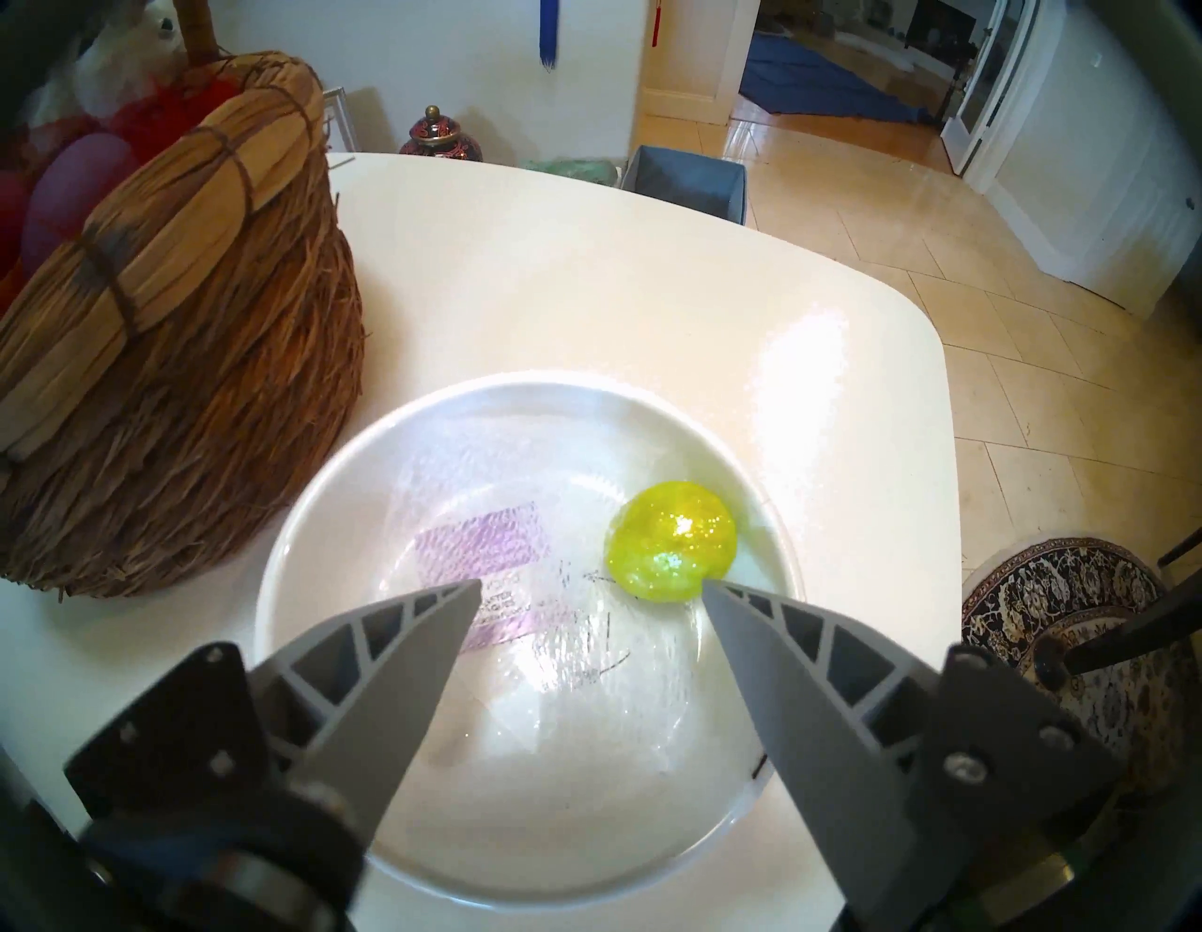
(1) In the frame, is the white bowl at x=311, y=521 to the right or to the left of the egg?
Solution: Left
(2) Is the egg too wide to be grasped by fingers that can open only to 7cm?
Solution: No
